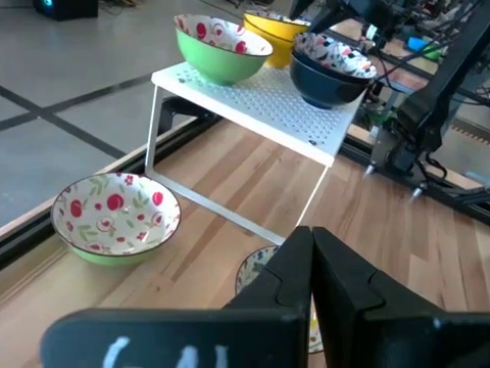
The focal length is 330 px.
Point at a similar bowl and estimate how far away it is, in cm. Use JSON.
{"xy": [232, 41], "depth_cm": 44.5}
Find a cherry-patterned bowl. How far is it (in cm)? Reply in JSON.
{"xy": [115, 211], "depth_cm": 38.1}
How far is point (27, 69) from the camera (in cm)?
211.3
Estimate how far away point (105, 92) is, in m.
2.195
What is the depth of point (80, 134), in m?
1.788
